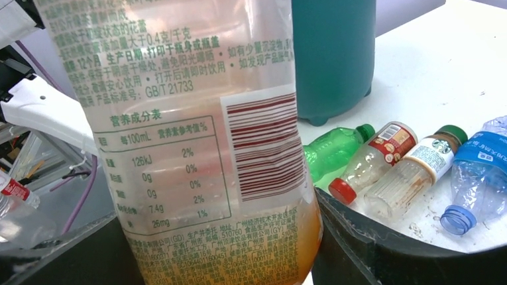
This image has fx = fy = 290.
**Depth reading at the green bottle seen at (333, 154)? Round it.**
around 0.45 metres

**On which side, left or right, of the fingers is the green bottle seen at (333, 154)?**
right

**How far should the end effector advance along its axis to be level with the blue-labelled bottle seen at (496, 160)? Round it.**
around 0.14 metres

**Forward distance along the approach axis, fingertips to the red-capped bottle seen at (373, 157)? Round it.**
around 0.19 metres

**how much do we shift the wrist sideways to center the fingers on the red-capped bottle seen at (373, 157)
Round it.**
right by 0.19 metres

